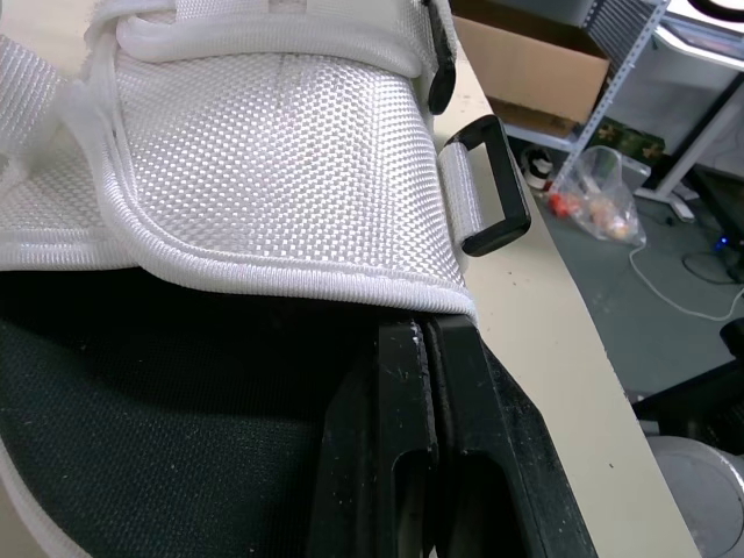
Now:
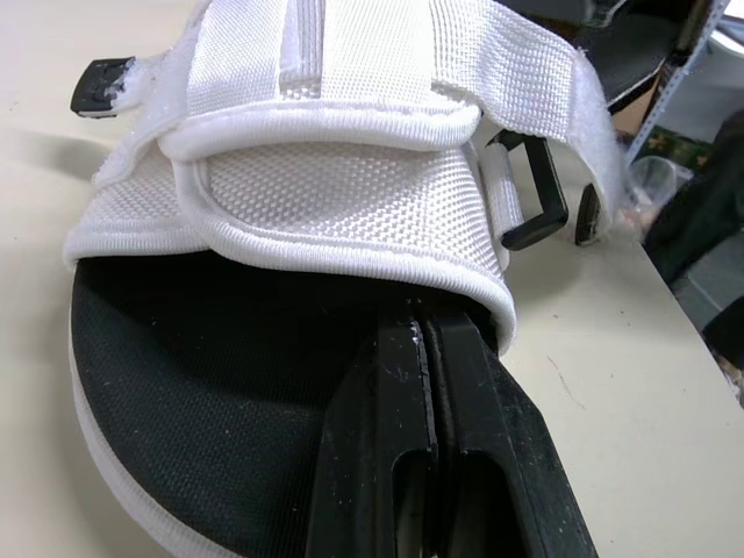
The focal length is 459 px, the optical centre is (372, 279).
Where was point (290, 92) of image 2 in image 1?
[140, 70]
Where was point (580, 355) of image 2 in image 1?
hidden
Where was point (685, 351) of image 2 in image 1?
[576, 336]
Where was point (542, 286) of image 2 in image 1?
hidden
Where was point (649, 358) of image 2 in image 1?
[540, 343]
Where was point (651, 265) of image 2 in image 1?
[556, 253]
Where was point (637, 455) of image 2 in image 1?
hidden
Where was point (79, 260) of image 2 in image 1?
out of view
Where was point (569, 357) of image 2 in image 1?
hidden
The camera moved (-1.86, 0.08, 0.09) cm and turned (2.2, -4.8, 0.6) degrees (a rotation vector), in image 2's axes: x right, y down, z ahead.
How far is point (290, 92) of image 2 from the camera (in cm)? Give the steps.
In image 1: (140, 70)
Lens distortion: small
With the camera's turn undone = (140, 70) rotated by (-2.2, 4.8, -0.6) degrees = (188, 100)
Disparity in x = 188 - 290 = -102 px
Pixels from centre = 188 - 372 = -184 px
Depth = (focal length * move right - pixels from centre * move ahead) / disparity = (459 * (-1.86) - (-184) * 0.09) / (-102) = (-853.74 - (-16.56)) / (-102) = -837.18 / (-102) = 8.2 cm
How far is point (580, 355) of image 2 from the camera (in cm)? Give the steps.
In image 1: hidden, so can't triangulate
Depth ~ 12.9 cm
